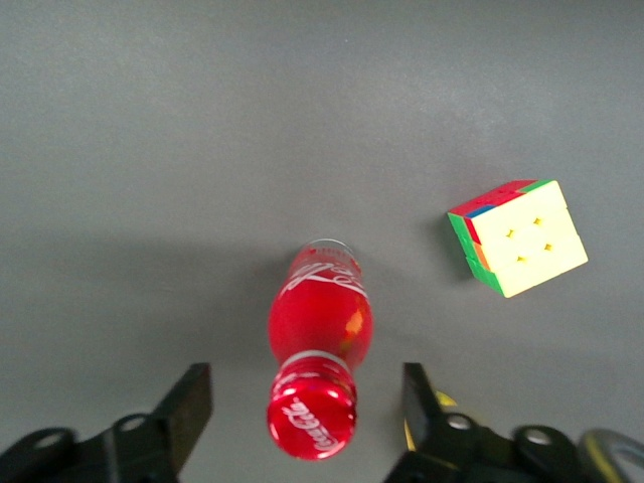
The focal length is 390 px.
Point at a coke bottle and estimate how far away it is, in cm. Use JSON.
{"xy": [320, 321], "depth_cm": 16.1}
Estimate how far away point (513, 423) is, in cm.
31.7
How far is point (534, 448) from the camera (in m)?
0.09
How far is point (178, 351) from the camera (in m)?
0.31
